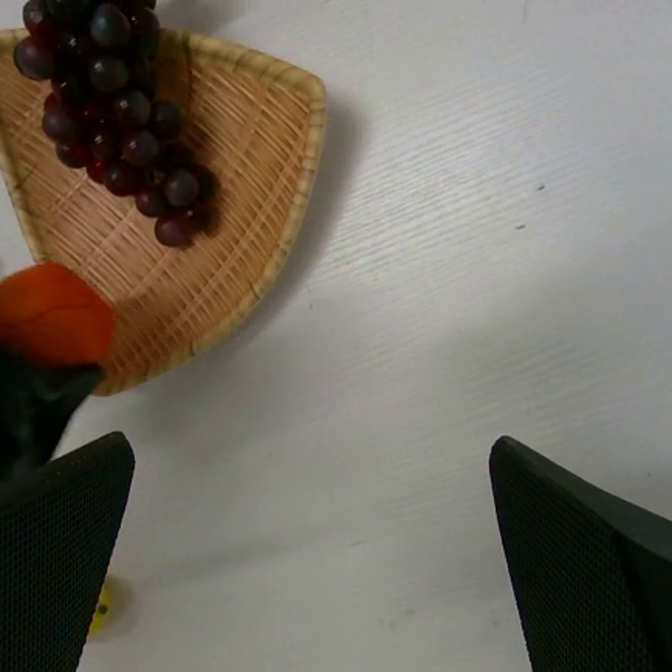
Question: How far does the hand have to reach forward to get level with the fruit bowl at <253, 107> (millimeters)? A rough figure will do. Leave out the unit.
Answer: 255

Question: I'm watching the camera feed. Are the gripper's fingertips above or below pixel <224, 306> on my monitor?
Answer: below

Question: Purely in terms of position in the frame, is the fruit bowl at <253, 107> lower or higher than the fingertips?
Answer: higher

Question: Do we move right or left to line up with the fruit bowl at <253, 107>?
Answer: left

